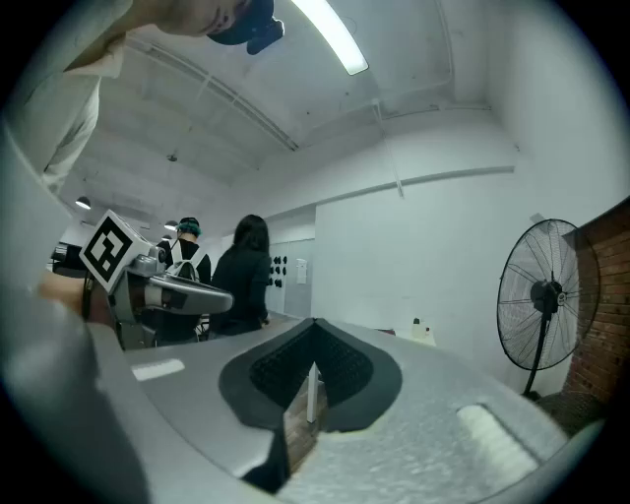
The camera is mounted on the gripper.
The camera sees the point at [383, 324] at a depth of 115.9 centimetres.
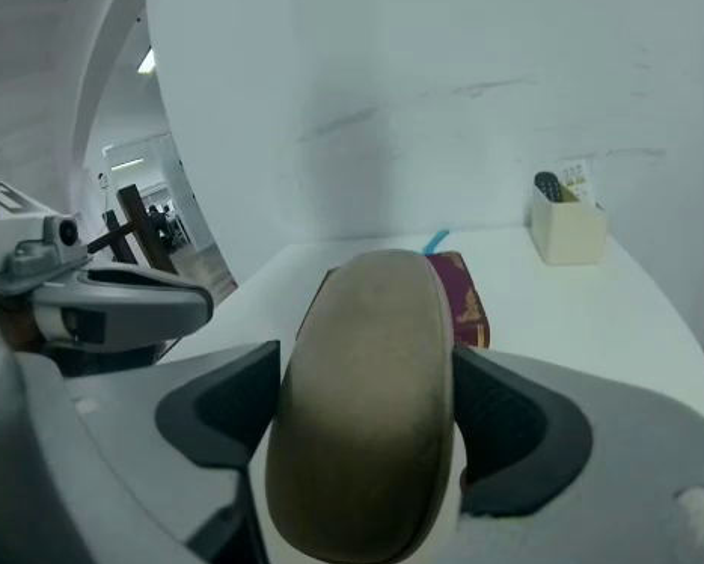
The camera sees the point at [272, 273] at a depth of 54.3 centimetres.
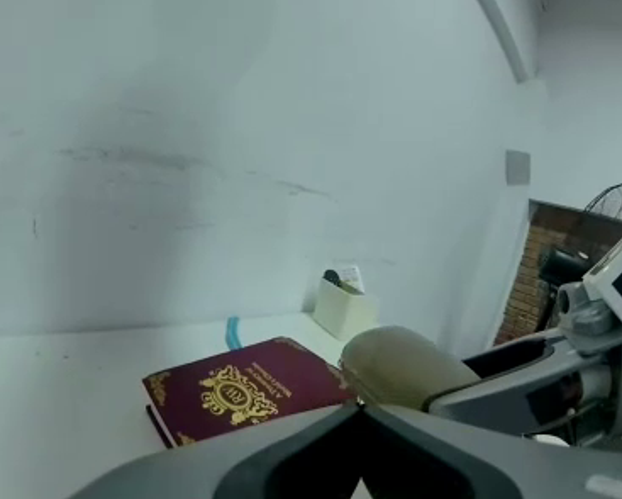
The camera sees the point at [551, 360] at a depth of 9.2 centimetres.
